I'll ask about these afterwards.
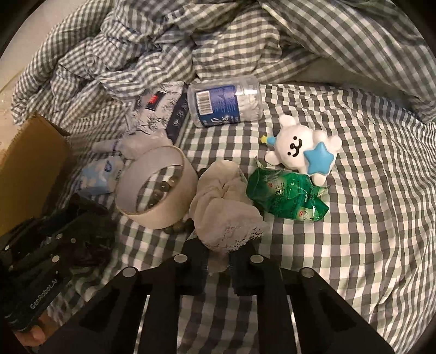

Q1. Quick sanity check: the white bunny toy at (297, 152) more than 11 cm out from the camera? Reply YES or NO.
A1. YES

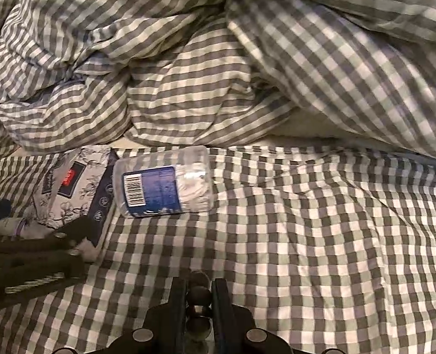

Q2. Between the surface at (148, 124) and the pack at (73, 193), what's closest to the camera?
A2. pack at (73, 193)

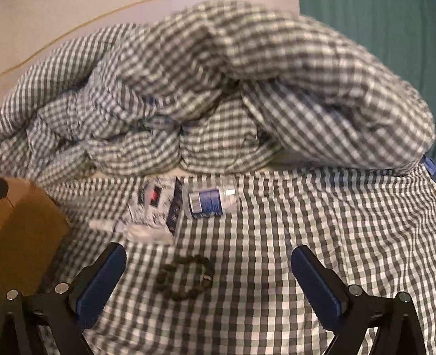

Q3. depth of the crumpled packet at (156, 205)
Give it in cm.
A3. 30.5

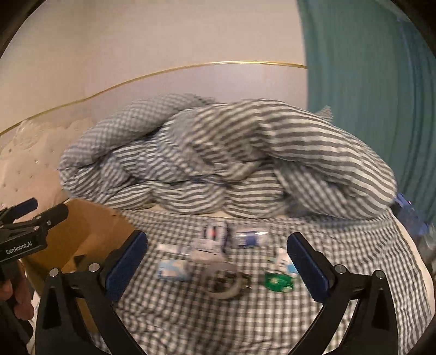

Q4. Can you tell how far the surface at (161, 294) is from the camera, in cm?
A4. 29.6

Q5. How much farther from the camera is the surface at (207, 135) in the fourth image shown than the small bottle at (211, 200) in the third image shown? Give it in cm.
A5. 9.9

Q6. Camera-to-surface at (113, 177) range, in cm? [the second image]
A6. 22.3

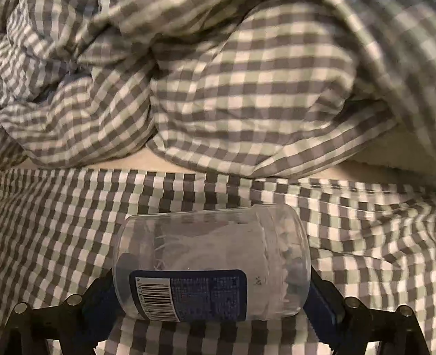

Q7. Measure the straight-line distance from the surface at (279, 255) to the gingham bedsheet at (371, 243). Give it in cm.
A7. 10.4

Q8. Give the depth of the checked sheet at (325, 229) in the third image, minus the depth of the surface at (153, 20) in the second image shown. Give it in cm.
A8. 3.7

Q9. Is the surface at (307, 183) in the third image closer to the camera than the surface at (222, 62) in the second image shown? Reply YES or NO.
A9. NO

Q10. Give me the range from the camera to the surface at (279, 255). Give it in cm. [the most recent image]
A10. 8.4

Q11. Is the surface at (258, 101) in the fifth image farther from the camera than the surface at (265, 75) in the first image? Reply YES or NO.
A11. NO

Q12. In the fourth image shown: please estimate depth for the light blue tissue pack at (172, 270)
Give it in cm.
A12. 33.6

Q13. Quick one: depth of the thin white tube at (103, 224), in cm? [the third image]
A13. 33.7

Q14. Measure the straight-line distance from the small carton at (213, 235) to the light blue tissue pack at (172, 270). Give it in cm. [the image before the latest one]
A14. 12.8

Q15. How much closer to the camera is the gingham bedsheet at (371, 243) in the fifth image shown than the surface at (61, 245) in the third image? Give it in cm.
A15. 17.7

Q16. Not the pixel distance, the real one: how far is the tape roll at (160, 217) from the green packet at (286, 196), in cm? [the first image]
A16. 10.3

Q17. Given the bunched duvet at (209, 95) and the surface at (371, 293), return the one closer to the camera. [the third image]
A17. surface at (371, 293)

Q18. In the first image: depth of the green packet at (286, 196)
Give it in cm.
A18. 11.9

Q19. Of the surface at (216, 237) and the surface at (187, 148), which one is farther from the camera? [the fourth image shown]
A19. surface at (187, 148)

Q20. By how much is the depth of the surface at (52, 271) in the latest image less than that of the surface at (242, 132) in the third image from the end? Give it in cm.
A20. 23.1

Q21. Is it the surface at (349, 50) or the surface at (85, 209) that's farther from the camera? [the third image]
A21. surface at (85, 209)

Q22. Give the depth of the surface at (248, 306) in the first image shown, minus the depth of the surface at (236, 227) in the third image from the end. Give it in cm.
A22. -21.7

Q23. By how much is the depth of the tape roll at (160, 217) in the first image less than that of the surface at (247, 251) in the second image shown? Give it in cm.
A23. 8.5

